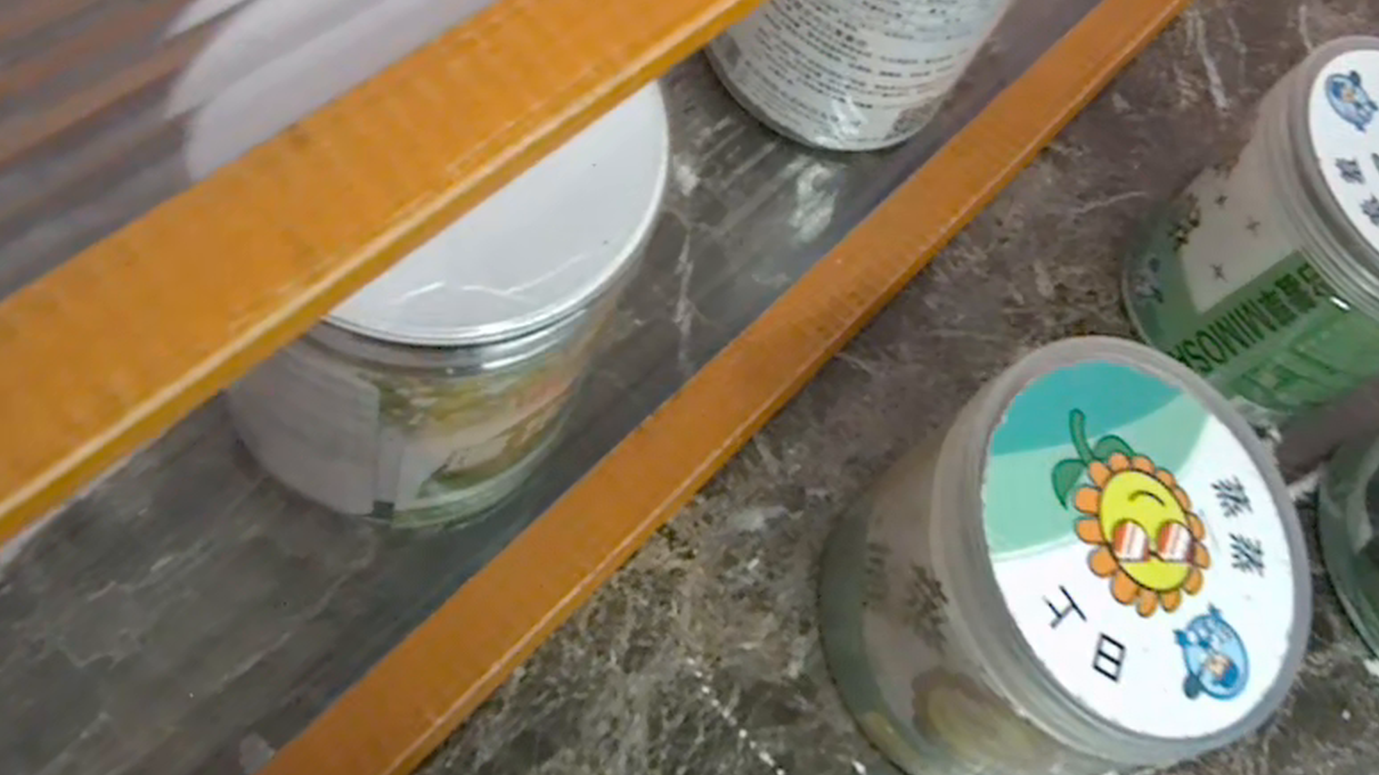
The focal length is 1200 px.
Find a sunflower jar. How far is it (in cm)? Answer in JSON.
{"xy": [1066, 583], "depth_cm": 24.2}
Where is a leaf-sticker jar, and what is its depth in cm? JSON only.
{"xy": [1328, 255], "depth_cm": 32.0}
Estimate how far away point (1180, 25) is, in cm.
45.6
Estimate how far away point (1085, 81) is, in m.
0.397
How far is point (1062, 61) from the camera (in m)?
0.400
